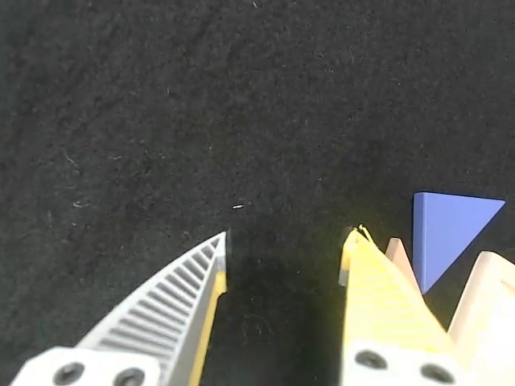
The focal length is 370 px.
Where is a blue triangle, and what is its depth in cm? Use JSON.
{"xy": [447, 229], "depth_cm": 17.2}
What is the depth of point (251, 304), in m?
0.155
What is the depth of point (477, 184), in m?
0.186
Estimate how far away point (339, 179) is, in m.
0.170
